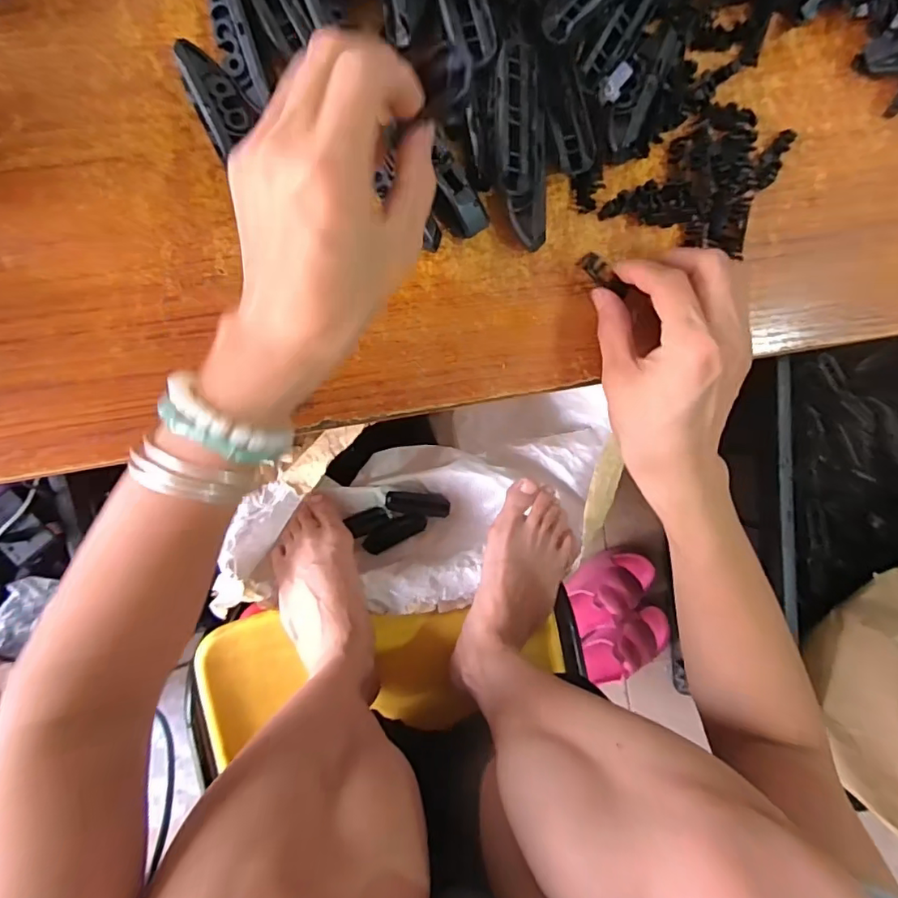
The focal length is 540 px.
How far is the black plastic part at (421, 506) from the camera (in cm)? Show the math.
Edge pixels: (384, 502), (450, 506)
Actual size ≈ 7.2 cm
Apparent size = √((450 − 384)² + (506 − 502)²) = 66 px
Depth = focal length × actual size / apparent size = 540 × 7.2 / 66 = 58.9 cm
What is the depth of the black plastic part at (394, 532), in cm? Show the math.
Edge pixels: (363, 549), (424, 516)
Actual size ≈ 7.6 cm
Apparent size = √((424 − 363)² + (549 − 516)²) = 69 px
Depth = focal length × actual size / apparent size = 540 × 7.6 / 69 = 59.5 cm
